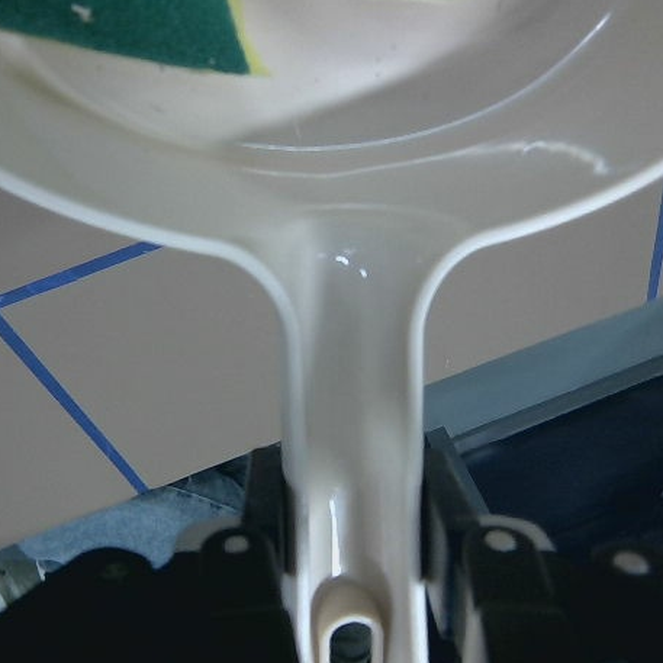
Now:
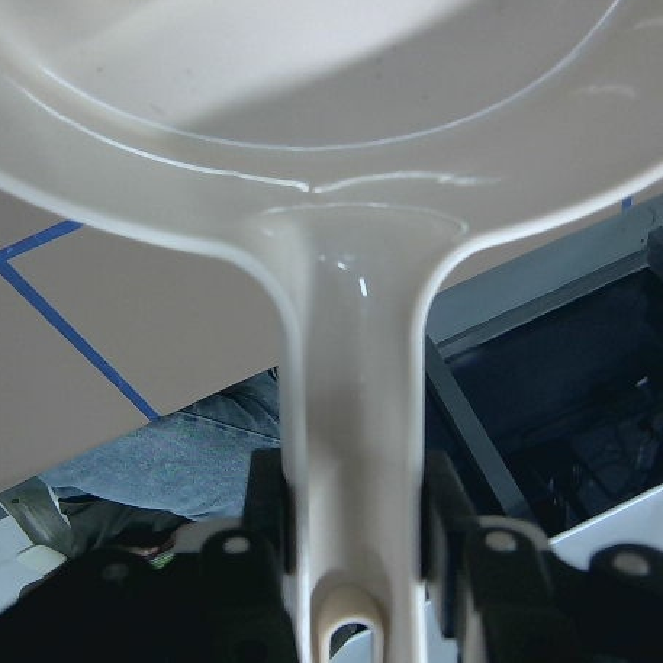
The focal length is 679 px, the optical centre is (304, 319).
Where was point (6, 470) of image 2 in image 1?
out of view
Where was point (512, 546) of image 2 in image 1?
on the gripper
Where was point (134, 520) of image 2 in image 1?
hidden
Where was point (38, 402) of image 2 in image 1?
[20, 464]
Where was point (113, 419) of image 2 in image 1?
[99, 489]
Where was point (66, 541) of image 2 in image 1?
hidden
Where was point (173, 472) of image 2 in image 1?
[161, 552]
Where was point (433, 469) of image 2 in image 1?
on the gripper
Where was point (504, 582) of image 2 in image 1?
on the gripper
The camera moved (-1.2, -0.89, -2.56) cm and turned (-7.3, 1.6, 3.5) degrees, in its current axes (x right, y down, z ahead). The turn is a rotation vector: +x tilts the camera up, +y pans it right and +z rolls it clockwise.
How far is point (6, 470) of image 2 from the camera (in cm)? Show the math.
Match in image 1: out of view, so can't triangulate
Depth by eye ≈ 60.3 cm
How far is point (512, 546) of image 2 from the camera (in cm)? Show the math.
Match in image 1: it moves with the camera, so can't triangulate
Depth by eye ≈ 10.8 cm
